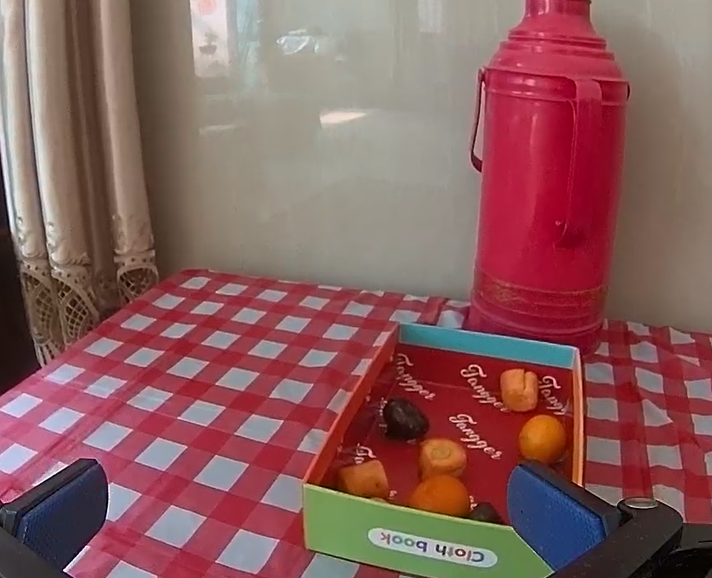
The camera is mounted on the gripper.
### Point to the tall red thermos, then give the depth in mm. Answer "N/A" if you can't see it.
[544, 163], 544 millimetres

### What depth would a depth sensor at the camera report for the point at [350, 310]?
734 millimetres

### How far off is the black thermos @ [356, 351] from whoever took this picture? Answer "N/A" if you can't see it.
N/A

### At which pixel can you see a dark fruit, and how far away, in mm? Answer "N/A" if you can't see it.
[405, 418], 483 millimetres

### Can you tell me whether the point at [167, 208] or the shallow cardboard box @ [425, 551] is closer to the camera? Answer "N/A" if you can't see it.
the shallow cardboard box @ [425, 551]

